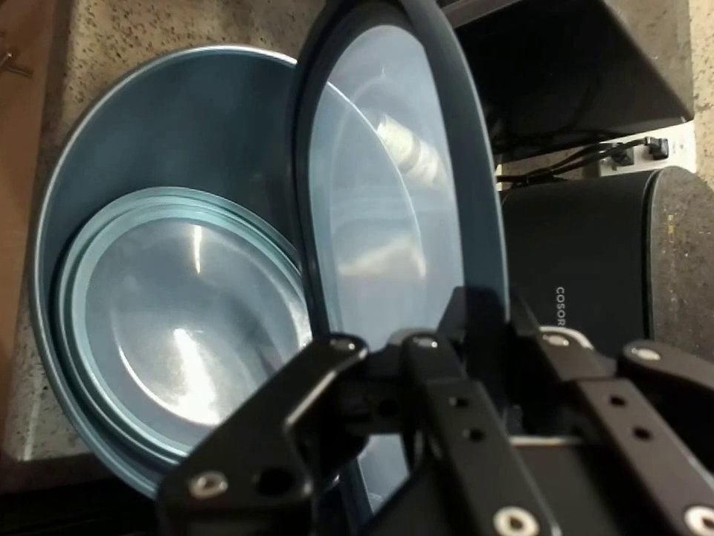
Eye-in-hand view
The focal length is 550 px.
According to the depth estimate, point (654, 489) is 7 centimeters from the camera.
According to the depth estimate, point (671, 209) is 44 centimeters from the camera.
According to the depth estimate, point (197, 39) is 46 centimeters from the camera.
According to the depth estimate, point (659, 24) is 50 centimeters from the camera.
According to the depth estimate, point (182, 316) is 40 centimeters from the camera.
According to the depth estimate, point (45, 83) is 40 centimeters from the camera.
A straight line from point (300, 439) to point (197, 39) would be 44 centimeters long.
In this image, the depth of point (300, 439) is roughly 10 centimeters.
